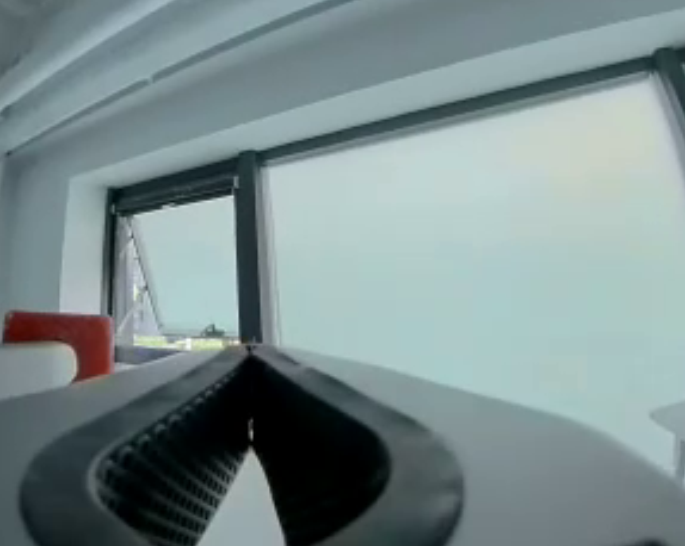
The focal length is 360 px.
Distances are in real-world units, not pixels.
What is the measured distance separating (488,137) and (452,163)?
160 millimetres

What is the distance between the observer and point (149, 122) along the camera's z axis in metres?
1.245

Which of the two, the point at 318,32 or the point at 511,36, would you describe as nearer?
the point at 511,36

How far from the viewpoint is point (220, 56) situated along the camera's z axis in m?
1.047

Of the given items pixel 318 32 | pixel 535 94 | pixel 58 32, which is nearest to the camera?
pixel 318 32

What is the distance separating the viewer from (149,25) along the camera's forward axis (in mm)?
837

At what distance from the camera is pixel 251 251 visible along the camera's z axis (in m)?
1.395

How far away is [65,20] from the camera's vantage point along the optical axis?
1.295 meters

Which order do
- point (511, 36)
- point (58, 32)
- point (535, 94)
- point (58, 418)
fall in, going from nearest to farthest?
point (58, 418)
point (511, 36)
point (535, 94)
point (58, 32)

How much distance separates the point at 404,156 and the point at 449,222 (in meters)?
0.294

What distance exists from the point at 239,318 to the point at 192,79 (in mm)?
963

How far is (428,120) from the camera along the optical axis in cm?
123.0

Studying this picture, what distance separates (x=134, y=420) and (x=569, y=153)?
1430 millimetres

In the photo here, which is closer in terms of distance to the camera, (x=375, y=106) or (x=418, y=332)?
(x=375, y=106)

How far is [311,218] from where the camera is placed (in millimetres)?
1429

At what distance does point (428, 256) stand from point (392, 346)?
0.340m

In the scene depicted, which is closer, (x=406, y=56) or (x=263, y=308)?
(x=406, y=56)

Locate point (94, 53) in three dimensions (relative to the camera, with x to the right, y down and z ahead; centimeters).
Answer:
(-87.5, -75.5, 91.7)

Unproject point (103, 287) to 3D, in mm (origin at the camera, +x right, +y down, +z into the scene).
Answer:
(-1202, 137, 1634)

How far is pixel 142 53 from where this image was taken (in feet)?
2.873

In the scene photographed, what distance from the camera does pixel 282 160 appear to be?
1433 mm

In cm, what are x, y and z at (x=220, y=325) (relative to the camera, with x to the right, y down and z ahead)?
(-59.4, 28.2, 178.9)

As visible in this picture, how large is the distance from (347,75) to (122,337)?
167.7 cm
